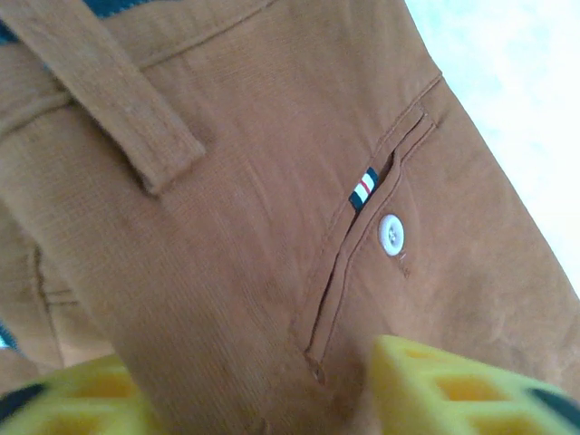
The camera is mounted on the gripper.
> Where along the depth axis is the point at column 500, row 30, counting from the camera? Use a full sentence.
Looking through the camera, the point at column 500, row 30 is about 20.1 cm away.
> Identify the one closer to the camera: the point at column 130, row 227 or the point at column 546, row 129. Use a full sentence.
In the depth comparison of the point at column 130, row 227 and the point at column 546, row 129, the closer one is the point at column 130, row 227.
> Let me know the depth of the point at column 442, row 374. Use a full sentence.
The range from the camera to the point at column 442, row 374 is 7.0 cm.
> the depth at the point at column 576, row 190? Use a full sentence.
In camera coordinates, the point at column 576, row 190 has a depth of 21.7 cm.
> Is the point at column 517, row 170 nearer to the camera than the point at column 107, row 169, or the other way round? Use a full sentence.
Comparing the point at column 107, row 169 with the point at column 517, row 170, the nearer to the camera is the point at column 107, row 169.
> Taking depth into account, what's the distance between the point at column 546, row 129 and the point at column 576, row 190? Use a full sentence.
The Euclidean distance from the point at column 546, row 129 to the point at column 576, row 190 measures 4.3 cm.
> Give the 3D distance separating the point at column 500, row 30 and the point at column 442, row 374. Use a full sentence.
Measured point to point, the point at column 500, row 30 and the point at column 442, row 374 are 21.2 cm apart.
